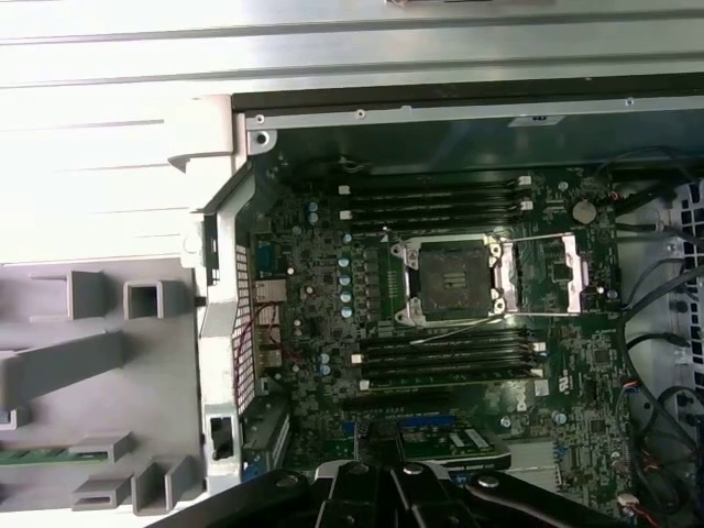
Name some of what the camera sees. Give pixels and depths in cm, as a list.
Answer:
- empty processor socket (458, 274): 36.3 cm

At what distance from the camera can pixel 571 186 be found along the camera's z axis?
14.59 inches

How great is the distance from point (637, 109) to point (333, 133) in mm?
156

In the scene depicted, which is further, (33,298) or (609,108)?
(33,298)

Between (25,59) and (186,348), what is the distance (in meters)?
0.293

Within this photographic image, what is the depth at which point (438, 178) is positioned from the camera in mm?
366

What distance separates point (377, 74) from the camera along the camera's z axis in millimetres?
390

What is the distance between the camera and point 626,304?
13.75 inches

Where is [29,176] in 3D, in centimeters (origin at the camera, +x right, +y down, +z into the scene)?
(-28.3, -8.1, 38.0)

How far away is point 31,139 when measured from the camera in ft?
1.251

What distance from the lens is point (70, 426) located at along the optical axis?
368mm

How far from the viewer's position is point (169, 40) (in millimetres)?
386

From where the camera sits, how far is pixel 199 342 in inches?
8.28

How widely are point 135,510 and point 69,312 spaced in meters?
0.159

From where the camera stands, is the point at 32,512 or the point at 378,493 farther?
the point at 32,512

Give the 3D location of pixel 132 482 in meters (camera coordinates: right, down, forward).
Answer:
(-0.167, 0.165, 0.332)

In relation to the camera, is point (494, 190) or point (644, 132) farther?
point (494, 190)

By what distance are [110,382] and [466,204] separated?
33.8 centimetres
